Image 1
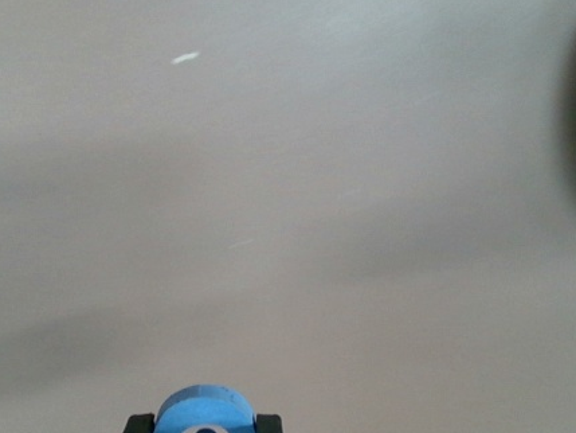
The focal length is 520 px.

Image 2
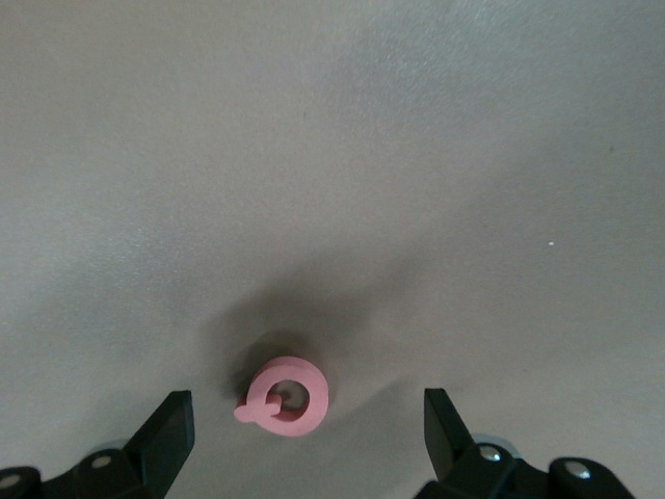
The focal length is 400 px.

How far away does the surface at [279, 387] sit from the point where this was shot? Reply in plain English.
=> Maybe 16.5 centimeters.
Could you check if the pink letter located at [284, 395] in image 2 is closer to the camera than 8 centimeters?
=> no
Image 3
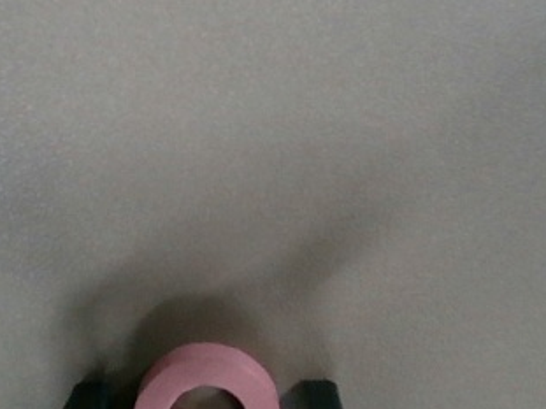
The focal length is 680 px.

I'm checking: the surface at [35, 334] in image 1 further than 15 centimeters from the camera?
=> yes
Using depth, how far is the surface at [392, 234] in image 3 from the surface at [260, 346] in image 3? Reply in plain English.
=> About 3.9 centimeters, straight-line.
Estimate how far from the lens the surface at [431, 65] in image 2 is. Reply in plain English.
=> That's 14.3 centimeters.
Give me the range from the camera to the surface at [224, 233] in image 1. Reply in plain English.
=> 29.4 centimeters.
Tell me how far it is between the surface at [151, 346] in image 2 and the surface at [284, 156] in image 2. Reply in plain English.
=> approx 9.4 centimeters
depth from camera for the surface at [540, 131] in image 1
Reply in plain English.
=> Approximately 32.2 centimeters.
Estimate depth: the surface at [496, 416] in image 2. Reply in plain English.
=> 17.2 centimeters, roughly.
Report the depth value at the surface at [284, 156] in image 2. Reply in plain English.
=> Maybe 14.9 centimeters.
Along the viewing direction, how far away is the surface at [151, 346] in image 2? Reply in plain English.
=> Depth: 16.3 centimeters.
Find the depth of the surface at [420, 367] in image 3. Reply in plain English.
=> It's 15.7 centimeters away.
